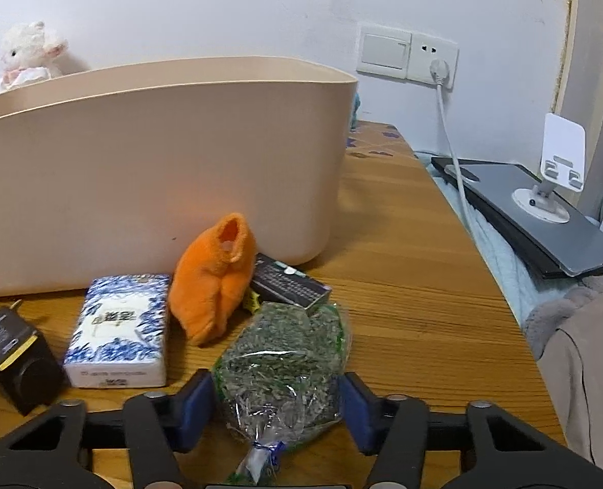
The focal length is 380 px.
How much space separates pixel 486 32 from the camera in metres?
0.538

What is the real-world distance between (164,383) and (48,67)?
644 millimetres

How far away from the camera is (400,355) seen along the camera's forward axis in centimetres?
18.7

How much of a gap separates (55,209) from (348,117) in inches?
6.25

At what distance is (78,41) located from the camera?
1.805 feet

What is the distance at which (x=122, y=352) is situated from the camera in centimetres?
14.5

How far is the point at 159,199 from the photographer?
0.178 m

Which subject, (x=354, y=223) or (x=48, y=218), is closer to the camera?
(x=48, y=218)

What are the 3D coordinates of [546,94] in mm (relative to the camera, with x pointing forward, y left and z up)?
(581, -466, 303)

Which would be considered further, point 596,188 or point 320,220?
point 596,188

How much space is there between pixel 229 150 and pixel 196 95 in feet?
0.106

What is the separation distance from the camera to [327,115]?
182mm

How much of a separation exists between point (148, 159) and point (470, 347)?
0.194 m

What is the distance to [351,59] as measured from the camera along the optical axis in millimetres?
587

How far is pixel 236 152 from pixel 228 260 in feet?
0.169

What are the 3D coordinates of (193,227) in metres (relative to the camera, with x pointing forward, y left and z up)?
(0.194, 0.056, 0.009)

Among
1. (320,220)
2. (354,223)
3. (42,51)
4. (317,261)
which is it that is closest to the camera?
(320,220)

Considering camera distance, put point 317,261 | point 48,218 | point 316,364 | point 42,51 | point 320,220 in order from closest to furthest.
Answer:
point 316,364, point 48,218, point 320,220, point 317,261, point 42,51

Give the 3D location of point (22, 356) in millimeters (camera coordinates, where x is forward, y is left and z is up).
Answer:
(125, 118, -44)

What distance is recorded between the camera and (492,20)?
52.3cm

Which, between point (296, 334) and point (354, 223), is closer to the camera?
point (296, 334)

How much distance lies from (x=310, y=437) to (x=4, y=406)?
0.487ft

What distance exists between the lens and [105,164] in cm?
15.9
